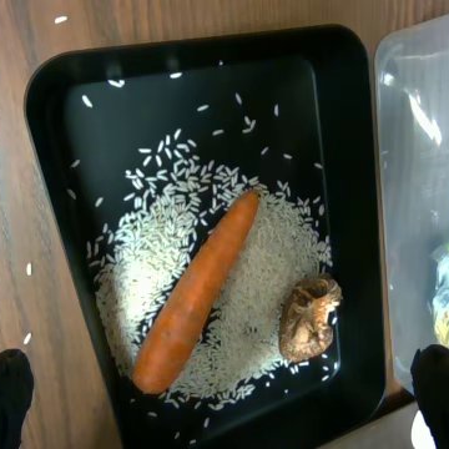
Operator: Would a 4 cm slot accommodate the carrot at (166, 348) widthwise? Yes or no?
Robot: Yes
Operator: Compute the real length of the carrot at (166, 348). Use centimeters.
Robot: 13.4 cm
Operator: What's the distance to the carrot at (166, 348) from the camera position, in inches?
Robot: 9.1 in
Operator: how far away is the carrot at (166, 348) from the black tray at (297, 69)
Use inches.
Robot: 7.5 in
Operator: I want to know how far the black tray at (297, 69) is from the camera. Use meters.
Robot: 0.258 m
